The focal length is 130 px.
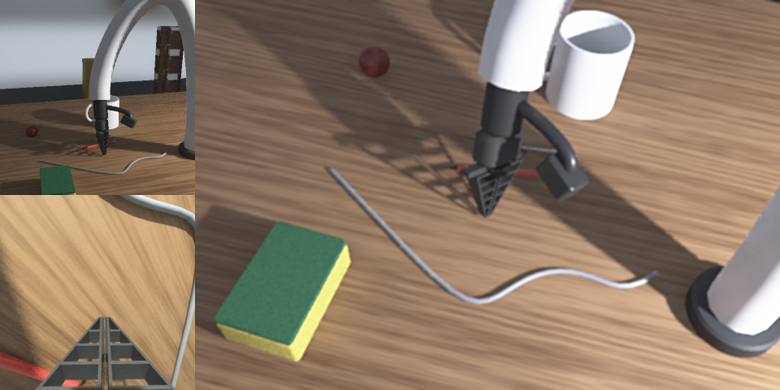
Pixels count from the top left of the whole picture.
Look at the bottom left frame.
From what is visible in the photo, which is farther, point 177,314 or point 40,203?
point 177,314

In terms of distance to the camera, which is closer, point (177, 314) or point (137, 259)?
point (137, 259)

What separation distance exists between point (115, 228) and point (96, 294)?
4.7cm

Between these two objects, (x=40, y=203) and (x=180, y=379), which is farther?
(x=180, y=379)

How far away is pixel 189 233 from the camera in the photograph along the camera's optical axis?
100 mm

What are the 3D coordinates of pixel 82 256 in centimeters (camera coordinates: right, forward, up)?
(-1.0, 8.7, 2.3)

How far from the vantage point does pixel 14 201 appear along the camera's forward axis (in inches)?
2.79

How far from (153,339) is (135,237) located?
9.9 centimetres

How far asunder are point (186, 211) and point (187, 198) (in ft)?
0.035

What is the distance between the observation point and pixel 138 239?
0.303ft

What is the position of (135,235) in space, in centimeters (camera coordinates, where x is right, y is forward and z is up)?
(2.7, 9.1, 4.0)

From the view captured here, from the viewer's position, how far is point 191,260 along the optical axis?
10.9 cm

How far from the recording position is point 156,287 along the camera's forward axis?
0.109m

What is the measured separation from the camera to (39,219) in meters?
0.076

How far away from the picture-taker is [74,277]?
0.091 meters

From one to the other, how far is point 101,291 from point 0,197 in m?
0.076

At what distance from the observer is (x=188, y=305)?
12.5cm

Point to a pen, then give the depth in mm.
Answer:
(15, 364), 94 mm
